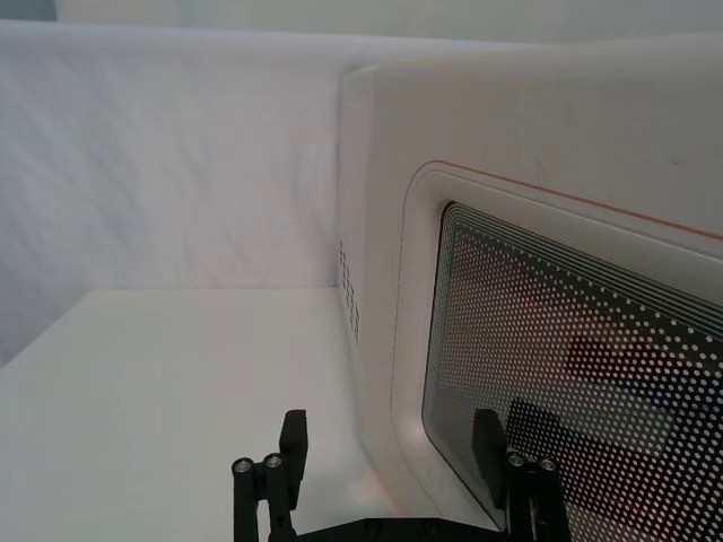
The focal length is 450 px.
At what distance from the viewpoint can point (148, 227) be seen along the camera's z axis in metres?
0.509

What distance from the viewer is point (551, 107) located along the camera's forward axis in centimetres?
12.0

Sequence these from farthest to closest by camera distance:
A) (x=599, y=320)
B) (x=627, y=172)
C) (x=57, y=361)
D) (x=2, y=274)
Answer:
(x=2, y=274) > (x=57, y=361) > (x=599, y=320) > (x=627, y=172)

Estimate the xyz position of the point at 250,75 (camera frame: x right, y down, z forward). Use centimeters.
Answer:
(-12.0, -20.3, 46.0)

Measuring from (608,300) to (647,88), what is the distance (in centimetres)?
5.6

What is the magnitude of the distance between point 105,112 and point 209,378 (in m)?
0.300

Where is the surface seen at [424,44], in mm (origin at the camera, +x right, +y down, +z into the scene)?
(62, -244, 478)

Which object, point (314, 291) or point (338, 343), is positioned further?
point (314, 291)

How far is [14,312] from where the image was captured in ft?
1.726

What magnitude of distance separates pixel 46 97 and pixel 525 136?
1.642ft

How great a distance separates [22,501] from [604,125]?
1.111ft

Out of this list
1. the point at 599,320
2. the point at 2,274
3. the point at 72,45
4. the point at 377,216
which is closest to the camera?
the point at 599,320

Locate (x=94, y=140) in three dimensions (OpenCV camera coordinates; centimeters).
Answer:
(-28.5, -13.7, 46.5)

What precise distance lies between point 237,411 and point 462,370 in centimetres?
20.8

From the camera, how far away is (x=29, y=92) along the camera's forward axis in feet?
1.444

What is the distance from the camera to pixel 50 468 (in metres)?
0.278

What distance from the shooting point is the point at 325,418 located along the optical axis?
33.2cm

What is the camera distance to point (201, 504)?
0.258 meters

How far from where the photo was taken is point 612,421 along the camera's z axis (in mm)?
128

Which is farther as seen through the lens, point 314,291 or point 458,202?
point 314,291

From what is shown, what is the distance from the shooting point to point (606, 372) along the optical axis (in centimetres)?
12.8

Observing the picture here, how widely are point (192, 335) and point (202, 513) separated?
0.214 m
